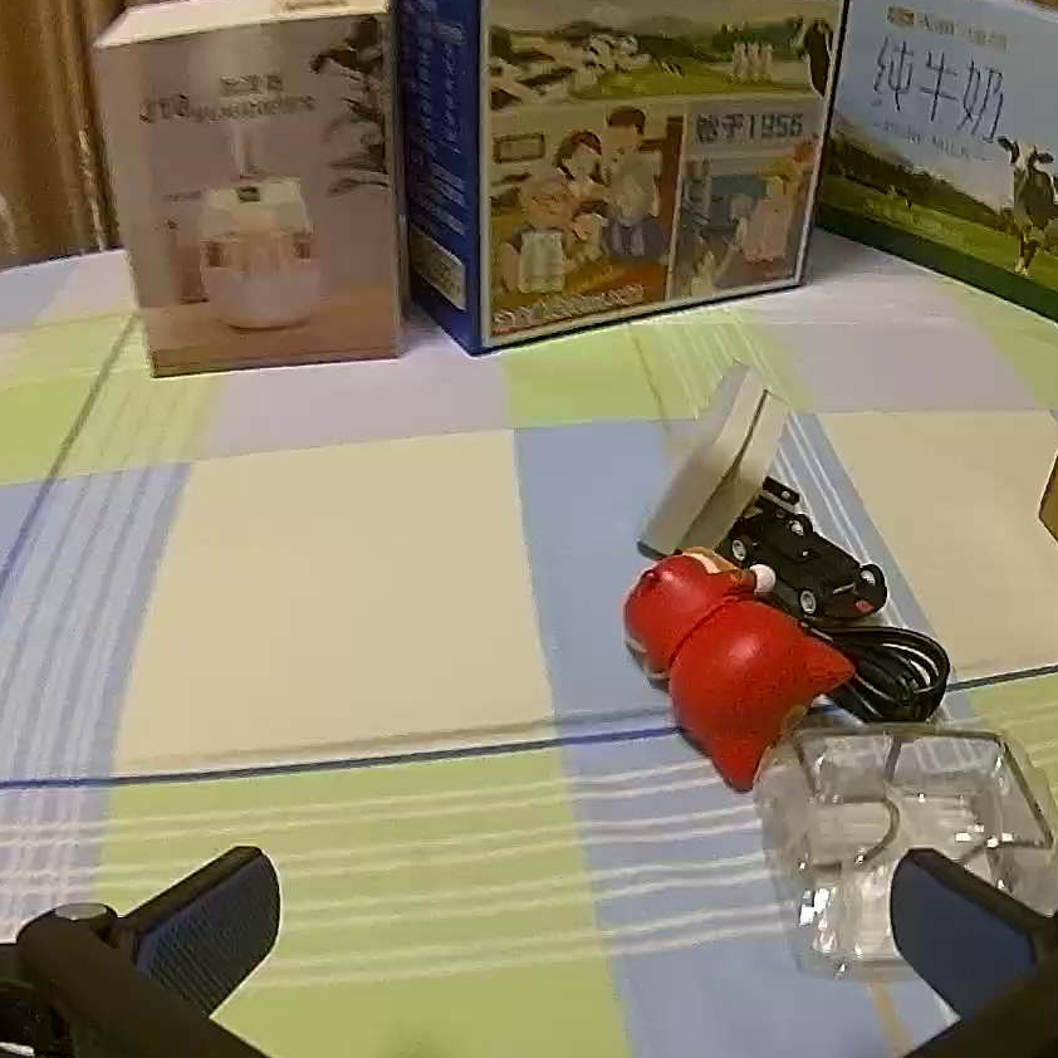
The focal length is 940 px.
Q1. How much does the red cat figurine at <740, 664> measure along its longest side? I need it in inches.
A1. 2.5

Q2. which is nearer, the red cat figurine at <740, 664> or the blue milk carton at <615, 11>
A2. red cat figurine

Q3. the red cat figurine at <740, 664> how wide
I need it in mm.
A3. 42

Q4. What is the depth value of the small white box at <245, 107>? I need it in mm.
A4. 353

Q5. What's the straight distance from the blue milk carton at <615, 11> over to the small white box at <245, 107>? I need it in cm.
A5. 17.5

